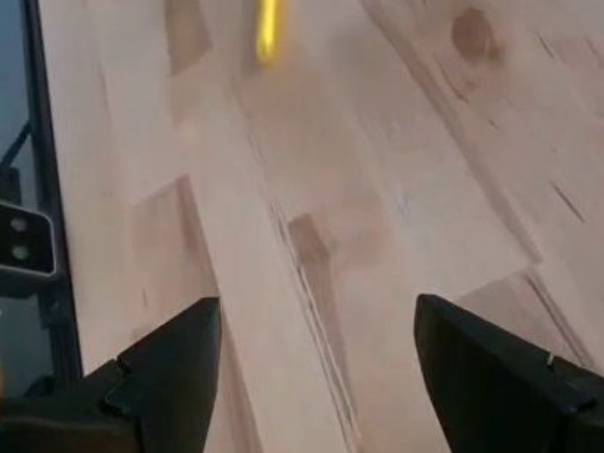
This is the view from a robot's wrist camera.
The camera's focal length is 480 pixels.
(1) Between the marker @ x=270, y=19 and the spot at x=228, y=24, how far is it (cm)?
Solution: Looks like 3.6 centimetres.
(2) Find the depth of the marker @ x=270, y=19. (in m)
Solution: 0.260 metres, roughly.
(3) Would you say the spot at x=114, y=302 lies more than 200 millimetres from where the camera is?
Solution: Yes.
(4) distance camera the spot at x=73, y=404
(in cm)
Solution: The camera is 5.9 centimetres from the spot at x=73, y=404.
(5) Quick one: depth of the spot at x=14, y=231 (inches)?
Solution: About 10.2 inches from the camera.
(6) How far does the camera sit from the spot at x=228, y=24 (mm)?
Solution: Its depth is about 283 millimetres.
